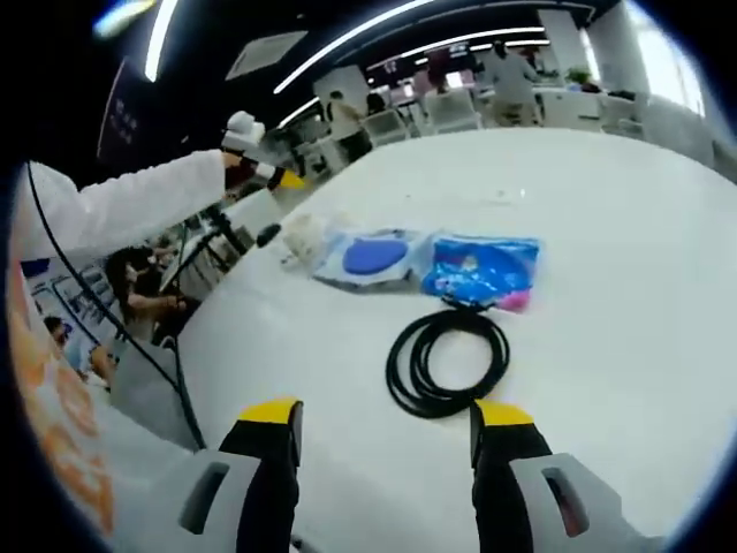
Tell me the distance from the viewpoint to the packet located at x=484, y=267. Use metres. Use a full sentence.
From the lens, the packet located at x=484, y=267 is about 0.263 metres away.
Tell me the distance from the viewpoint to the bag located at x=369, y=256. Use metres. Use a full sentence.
From the lens, the bag located at x=369, y=256 is about 0.369 metres away.
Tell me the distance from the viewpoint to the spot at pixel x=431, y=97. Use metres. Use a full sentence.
From the lens, the spot at pixel x=431, y=97 is about 1.798 metres away.
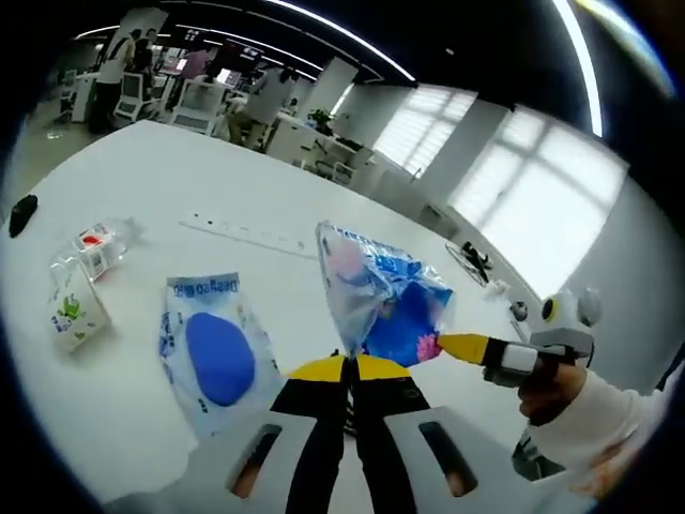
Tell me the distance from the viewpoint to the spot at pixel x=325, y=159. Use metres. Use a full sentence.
From the lens, the spot at pixel x=325, y=159 is about 3.175 metres away.
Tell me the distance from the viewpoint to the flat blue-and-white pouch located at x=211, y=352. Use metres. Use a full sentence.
From the lens, the flat blue-and-white pouch located at x=211, y=352 is about 0.194 metres away.
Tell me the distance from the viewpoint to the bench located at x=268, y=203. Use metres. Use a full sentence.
From the lens, the bench located at x=268, y=203 is about 0.533 metres away.
